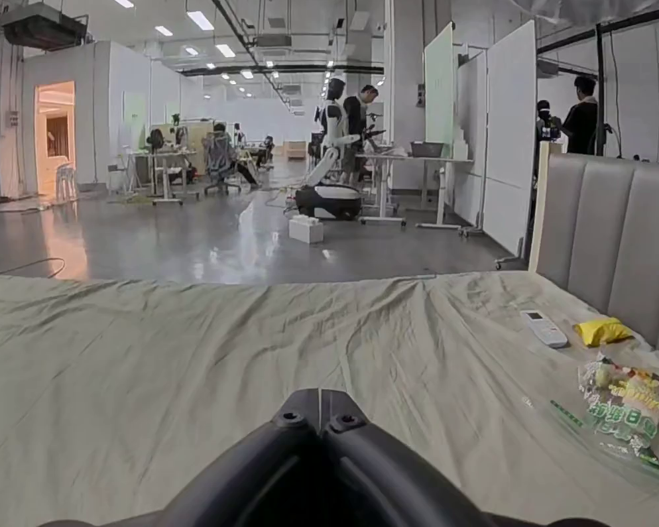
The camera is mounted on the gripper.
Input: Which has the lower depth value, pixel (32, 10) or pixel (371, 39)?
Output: Pixel (32, 10).
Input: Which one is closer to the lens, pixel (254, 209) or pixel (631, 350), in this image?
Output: Pixel (631, 350).
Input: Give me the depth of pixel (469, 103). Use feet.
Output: 11.5 ft.
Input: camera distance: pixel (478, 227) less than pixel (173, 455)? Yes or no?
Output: No.
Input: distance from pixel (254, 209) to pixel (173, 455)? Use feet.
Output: 14.9 ft.
